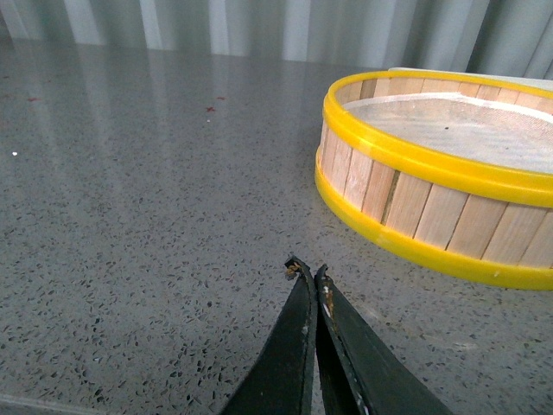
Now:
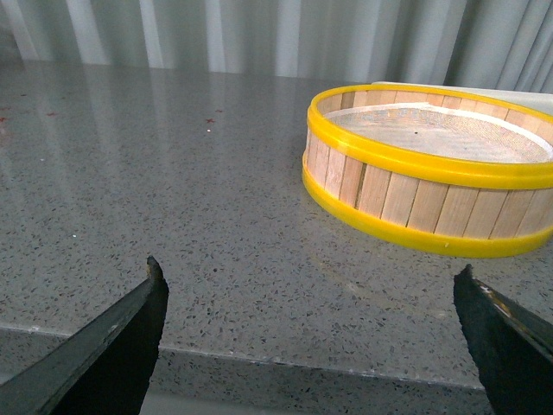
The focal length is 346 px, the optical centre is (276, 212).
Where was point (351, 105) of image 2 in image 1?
[371, 95]
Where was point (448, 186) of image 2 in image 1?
[506, 204]
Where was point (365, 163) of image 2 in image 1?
[397, 171]
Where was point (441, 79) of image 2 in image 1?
[464, 64]
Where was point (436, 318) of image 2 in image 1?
[493, 380]
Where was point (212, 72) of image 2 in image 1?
[214, 54]
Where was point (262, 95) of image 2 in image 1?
[268, 81]
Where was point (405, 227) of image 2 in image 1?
[445, 251]
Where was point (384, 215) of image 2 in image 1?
[418, 235]
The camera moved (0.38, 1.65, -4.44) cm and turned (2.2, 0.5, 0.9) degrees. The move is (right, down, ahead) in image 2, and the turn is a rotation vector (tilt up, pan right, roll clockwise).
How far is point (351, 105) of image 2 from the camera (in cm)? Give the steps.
Match in image 1: (371, 95)
Lens distortion: small
With the camera's turn undone = (371, 95) rotated by (-2.2, -0.5, -0.9) degrees = (365, 108)
Disparity in x = 365 - 351 = 14 px
Pixels from centre = 365 - 276 = 89 px
Depth = (focal length × move right - pixels from centre × move ahead) / disparity = (346 × 0.38 - 89 × (-4.44)) / 14 = (131.48 - (-395.16)) / 14 = 526.64 / 14 = 37.6 cm
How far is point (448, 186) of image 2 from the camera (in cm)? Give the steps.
Match in image 1: (506, 204)
Lens distortion: small
With the camera's turn undone = (506, 204) rotated by (-2.2, -0.5, -0.9) degrees = (502, 214)
Disparity in x = 502 - 448 = 54 px
Pixels from centre = 502 - 276 = 226 px
Depth = (focal length × move right - pixels from centre × move ahead) / disparity = (346 × 0.38 - 226 × (-4.44)) / 54 = (131.48 - (-1003.44)) / 54 = 1134.92 / 54 = 21.0 cm
